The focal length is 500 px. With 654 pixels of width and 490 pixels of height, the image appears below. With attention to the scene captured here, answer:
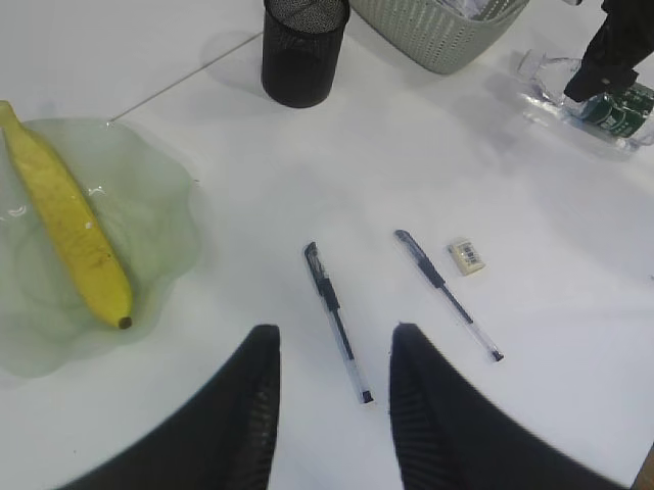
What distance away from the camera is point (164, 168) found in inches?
17.03

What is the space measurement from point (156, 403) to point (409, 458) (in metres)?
0.34

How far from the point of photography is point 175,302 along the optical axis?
43.4 cm

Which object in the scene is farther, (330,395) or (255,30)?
(255,30)

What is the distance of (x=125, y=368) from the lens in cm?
40.4

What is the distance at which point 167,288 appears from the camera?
43.8cm

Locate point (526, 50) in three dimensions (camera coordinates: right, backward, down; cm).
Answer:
(25.6, -65.2, -22.9)

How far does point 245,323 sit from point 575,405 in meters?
0.30

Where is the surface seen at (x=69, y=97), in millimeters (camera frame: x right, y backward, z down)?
(-260, -511, -132)

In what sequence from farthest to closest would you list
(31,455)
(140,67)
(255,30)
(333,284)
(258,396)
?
(255,30), (140,67), (333,284), (31,455), (258,396)

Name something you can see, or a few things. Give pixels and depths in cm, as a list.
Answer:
- pen (336, 306): 44.8 cm

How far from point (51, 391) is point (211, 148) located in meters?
0.26

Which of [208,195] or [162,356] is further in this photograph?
[208,195]

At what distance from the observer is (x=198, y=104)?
1.745ft

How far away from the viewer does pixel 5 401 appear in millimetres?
380

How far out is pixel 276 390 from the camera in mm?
112

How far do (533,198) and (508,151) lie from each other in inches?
2.47

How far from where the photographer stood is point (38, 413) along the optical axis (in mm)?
380
